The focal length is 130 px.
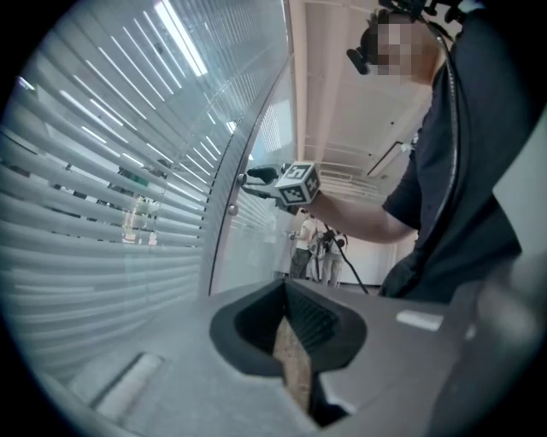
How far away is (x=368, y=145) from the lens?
8.663ft

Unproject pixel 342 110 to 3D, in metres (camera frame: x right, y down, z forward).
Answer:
(1.408, -2.259, 2.074)

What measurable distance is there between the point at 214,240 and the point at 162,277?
164 mm

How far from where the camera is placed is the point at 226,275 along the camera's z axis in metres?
0.42

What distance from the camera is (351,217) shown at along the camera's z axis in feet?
1.05

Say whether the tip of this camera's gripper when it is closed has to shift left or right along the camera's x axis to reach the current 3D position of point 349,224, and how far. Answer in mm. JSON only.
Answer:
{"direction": "right", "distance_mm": 197}

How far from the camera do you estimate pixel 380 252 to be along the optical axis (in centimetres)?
339.8

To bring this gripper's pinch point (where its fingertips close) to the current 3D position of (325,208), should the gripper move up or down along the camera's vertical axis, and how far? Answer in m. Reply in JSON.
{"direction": "up", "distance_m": 0.076}

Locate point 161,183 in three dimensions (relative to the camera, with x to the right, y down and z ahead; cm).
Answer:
(-19.5, -5.7, 17.4)

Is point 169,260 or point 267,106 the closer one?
point 169,260

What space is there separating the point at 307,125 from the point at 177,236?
11.583 ft

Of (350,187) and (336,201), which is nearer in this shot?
(336,201)

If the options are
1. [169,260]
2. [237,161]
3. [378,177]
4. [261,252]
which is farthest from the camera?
[378,177]

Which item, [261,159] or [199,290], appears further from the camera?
[261,159]

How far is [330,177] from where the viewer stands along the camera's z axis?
3.89 metres

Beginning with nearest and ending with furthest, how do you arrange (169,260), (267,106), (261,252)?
(169,260), (267,106), (261,252)

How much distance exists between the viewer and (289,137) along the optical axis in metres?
1.28

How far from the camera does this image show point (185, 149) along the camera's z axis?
20.8 cm

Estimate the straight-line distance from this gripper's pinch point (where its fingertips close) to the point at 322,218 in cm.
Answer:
26.5

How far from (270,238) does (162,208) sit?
3.173 ft

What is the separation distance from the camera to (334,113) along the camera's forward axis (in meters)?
2.21

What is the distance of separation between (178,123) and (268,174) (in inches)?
9.77

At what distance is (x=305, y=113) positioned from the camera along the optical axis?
2268 mm

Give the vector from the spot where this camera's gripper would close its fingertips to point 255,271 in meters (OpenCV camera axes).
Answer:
(-0.135, 0.289, 0.652)

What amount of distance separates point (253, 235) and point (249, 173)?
36.4 cm

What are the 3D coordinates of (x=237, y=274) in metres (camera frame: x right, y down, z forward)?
(-0.161, 0.242, 0.504)

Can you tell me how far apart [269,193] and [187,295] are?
0.32m
